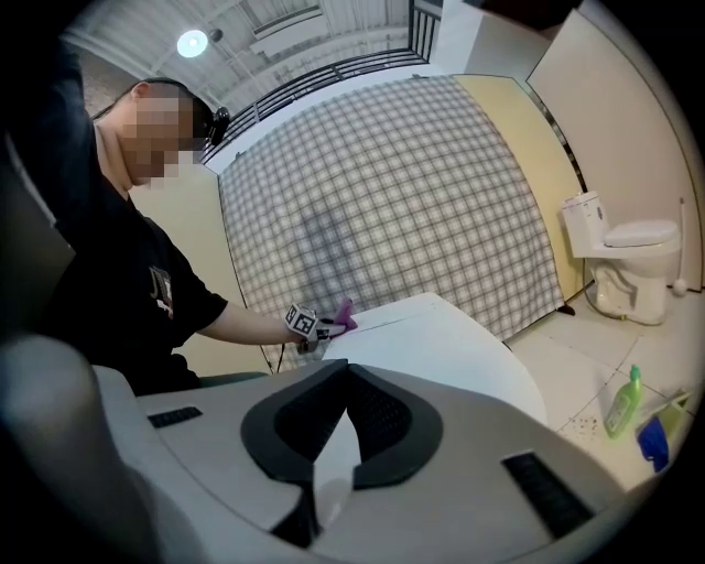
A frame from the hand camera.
cloth visible:
yes
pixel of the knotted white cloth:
no knotted white cloth visible
depth of the point at x=488, y=317 (centimetres):
71
